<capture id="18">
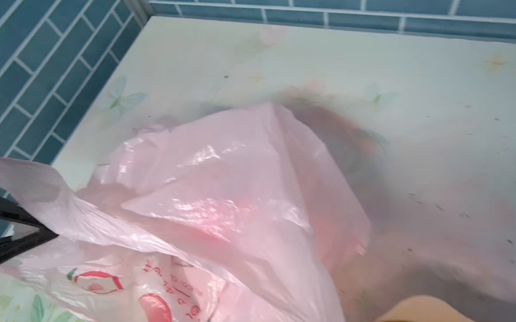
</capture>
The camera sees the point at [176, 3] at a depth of 68.2cm.
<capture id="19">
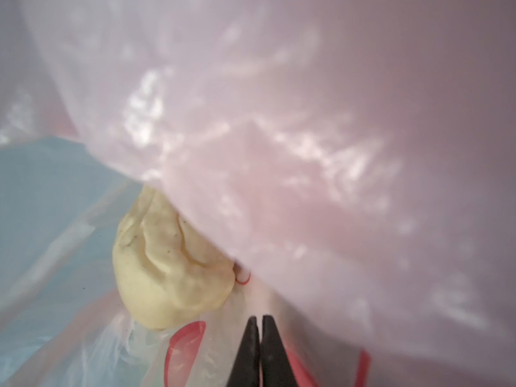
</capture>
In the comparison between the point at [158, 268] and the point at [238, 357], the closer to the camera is the point at [238, 357].
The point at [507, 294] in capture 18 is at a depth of 29.8cm.
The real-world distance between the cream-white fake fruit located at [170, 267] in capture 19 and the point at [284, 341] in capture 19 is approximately 6.0cm.
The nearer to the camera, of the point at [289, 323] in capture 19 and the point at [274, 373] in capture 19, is the point at [274, 373] in capture 19.
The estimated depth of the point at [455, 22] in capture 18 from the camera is 47.8cm.
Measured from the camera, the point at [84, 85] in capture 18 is 63.4cm away.
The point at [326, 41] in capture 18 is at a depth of 53.3cm.
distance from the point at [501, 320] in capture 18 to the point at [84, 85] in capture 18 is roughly 76.4cm
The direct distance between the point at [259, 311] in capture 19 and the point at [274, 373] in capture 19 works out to 4.7cm.
